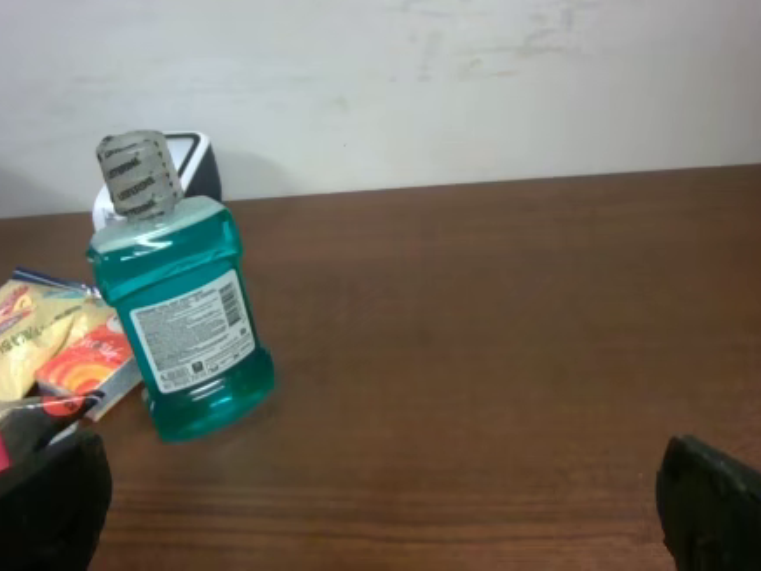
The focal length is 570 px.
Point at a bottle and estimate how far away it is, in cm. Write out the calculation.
Location: (163, 255)
Endpoints: (107, 301), (239, 257)
Apparent span = sqrt((239 - 107)^2 + (301 - 257)^2) = 139 px
Actual span: about 6.8 cm
Distance = focal length * actual span / apparent span = 570 * 6.8 / 139 = 27.9 cm
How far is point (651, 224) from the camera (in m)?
0.51
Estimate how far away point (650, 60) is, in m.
0.55
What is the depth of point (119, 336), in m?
0.38
